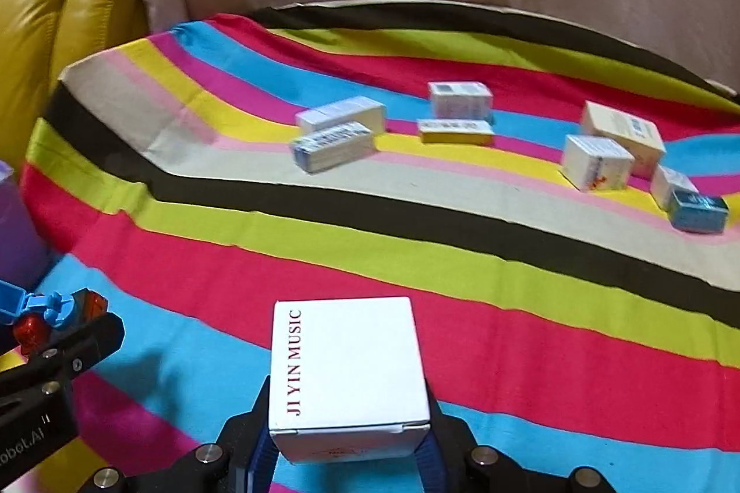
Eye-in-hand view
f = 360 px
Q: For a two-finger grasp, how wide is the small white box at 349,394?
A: 1.6 inches
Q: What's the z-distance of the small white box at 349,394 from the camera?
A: 3.5 inches
